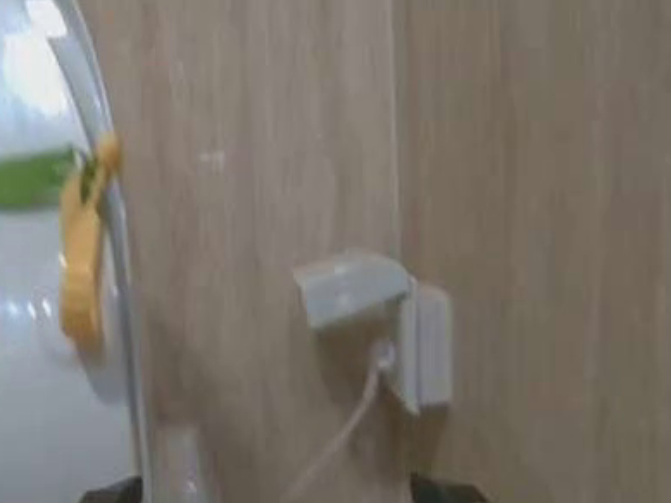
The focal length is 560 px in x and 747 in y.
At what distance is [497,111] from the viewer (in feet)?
1.524

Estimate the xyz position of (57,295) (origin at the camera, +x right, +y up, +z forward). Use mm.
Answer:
(-159, -18, 301)

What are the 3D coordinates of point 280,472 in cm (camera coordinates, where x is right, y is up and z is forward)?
(-6.5, -19.5, 64.1)

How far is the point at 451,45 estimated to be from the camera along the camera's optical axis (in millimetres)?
540

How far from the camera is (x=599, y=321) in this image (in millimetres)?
353

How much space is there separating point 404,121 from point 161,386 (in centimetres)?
35.7

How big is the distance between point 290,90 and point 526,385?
0.367m

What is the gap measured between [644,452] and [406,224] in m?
0.368

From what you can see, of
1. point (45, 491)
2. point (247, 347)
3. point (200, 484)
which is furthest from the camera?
point (247, 347)

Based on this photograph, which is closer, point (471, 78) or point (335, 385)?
point (471, 78)

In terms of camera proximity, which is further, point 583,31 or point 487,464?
point 487,464

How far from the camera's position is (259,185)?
647mm

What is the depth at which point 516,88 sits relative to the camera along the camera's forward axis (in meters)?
0.437

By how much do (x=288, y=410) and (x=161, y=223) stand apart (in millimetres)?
220

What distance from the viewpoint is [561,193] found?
0.386 m

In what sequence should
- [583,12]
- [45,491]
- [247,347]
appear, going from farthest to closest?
[247,347] > [583,12] > [45,491]

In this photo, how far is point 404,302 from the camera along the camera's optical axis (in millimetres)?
544

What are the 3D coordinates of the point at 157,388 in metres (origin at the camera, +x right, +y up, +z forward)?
(-0.205, -0.118, 0.618)

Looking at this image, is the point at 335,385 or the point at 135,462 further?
the point at 335,385

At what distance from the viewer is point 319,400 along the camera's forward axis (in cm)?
65.5

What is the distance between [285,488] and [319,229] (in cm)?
23.1

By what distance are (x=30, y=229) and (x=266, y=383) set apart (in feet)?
1.212

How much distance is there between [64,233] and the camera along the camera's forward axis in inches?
11.77
